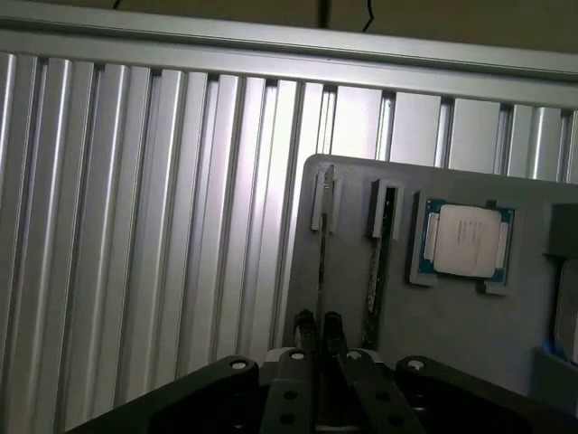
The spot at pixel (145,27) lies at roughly 0.24 meters from the camera.
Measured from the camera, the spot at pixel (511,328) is 0.23 meters away.
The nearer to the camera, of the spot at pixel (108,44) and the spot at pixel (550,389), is the spot at pixel (550,389).
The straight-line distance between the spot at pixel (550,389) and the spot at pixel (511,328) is 0.04 meters.
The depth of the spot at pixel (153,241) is 0.24 meters.
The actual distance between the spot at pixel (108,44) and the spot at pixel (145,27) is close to 0.03 meters.
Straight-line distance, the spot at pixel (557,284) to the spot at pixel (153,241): 0.27 meters.
